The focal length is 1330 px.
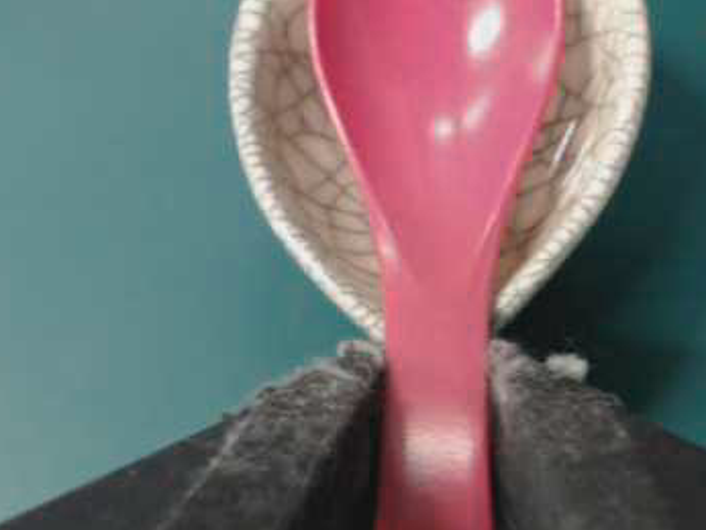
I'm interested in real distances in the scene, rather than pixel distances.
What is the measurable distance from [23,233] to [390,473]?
0.310ft

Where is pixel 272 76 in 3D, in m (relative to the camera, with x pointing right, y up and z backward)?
(-0.012, 0.028, -0.204)

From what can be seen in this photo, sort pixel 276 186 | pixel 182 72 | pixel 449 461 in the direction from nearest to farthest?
1. pixel 449 461
2. pixel 276 186
3. pixel 182 72

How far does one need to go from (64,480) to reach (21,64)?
0.288 ft

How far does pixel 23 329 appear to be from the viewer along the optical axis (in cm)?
21.2

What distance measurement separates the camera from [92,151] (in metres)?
0.233

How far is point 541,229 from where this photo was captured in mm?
189

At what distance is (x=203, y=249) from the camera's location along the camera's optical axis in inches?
8.56

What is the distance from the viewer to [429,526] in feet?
0.499

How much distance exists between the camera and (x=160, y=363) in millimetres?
205

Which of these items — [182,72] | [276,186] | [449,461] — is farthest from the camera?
[182,72]

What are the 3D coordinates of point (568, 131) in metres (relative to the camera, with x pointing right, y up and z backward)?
(0.033, 0.020, -0.202)

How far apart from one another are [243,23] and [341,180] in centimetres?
2.8

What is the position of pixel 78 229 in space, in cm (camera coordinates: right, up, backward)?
(-4.5, 0.6, -22.3)

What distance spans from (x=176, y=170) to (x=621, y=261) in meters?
0.077

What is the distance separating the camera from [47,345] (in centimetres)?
20.9

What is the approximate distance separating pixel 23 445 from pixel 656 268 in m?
0.099

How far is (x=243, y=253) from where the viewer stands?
21.6cm

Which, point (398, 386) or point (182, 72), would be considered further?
point (182, 72)

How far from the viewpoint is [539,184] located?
200 millimetres

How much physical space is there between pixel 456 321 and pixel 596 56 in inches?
2.30

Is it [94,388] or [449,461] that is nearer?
[449,461]

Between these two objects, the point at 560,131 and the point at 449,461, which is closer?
the point at 449,461
